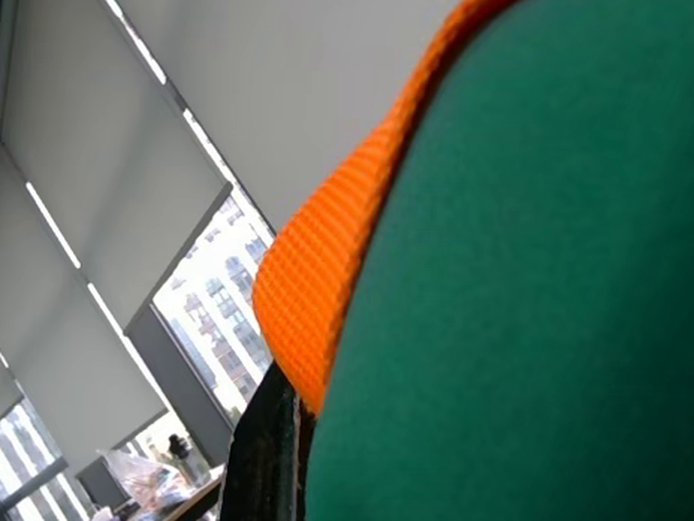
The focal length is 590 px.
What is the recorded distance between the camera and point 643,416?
43 millimetres

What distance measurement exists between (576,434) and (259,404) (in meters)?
0.044

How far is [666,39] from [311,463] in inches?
1.90

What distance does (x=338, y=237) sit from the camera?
0.061m

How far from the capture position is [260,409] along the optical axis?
77 millimetres

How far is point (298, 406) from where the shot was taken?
0.078 metres

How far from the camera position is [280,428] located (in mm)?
76

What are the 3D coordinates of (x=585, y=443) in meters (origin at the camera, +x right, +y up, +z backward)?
(0.017, -0.013, -0.043)

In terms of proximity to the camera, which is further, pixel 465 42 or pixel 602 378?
pixel 465 42

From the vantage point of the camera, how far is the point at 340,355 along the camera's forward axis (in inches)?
2.39

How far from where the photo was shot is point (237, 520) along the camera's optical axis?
6.7 centimetres

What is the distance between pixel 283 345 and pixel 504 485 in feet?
0.096

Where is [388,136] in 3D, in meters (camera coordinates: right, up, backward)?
(0.004, 0.013, -0.061)

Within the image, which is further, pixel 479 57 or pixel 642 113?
pixel 479 57

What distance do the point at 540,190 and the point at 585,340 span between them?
1.8cm

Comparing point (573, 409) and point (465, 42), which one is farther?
point (465, 42)

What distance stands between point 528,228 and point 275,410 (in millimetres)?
40

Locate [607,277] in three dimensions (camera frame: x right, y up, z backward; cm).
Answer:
(2.1, -0.1, -4.9)

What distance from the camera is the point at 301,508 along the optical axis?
6.8 centimetres

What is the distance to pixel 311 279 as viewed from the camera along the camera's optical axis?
0.063m
